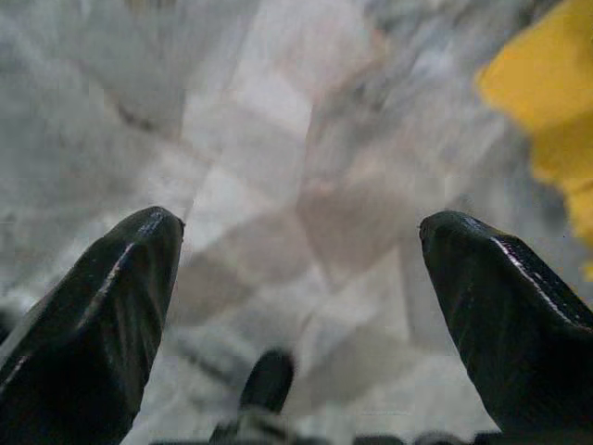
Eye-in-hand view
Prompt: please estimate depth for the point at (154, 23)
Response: 756 mm

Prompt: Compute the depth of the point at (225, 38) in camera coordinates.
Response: 755 mm

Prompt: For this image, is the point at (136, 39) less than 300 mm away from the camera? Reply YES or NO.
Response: NO

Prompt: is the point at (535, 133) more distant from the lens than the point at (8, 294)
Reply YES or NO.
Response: YES

